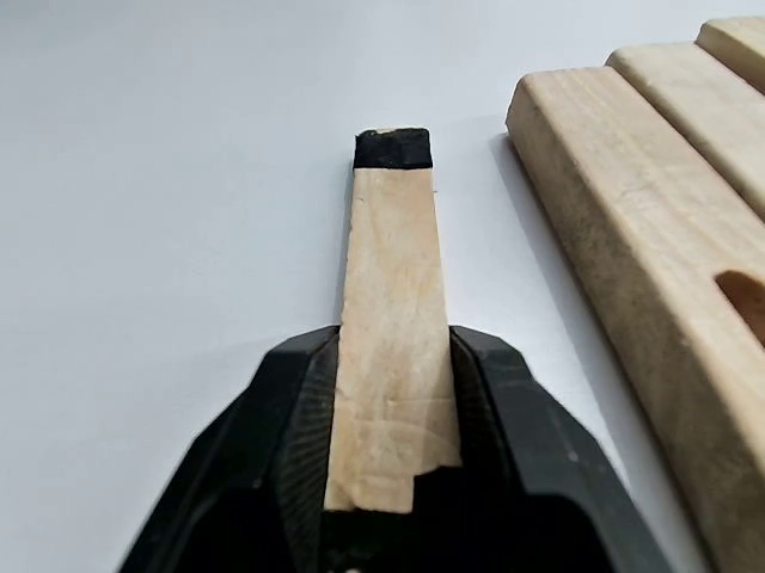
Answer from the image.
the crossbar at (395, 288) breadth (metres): 0.028
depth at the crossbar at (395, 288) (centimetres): 9.9
